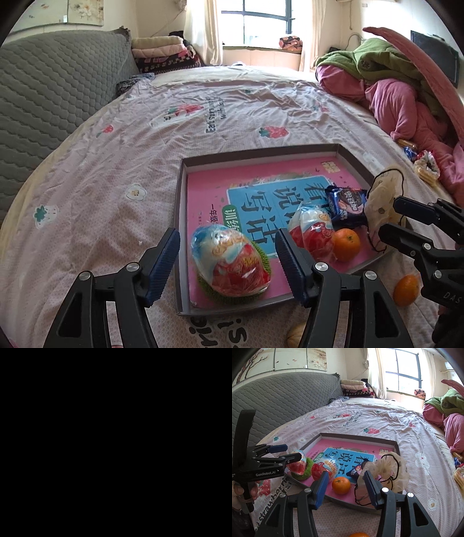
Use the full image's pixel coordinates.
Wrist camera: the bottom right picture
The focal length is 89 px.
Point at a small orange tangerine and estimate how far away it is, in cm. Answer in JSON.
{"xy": [340, 485], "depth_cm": 16.2}
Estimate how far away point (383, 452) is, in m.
0.269
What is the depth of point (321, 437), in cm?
37.4
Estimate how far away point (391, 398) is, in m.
2.123
